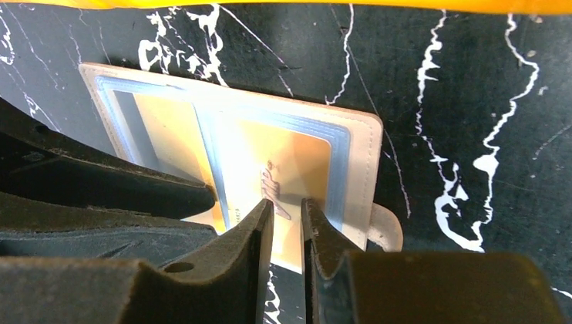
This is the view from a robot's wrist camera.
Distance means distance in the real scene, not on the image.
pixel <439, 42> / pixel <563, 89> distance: 3.5cm
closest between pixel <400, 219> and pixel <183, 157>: pixel <400, 219>
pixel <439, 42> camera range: 9.5cm
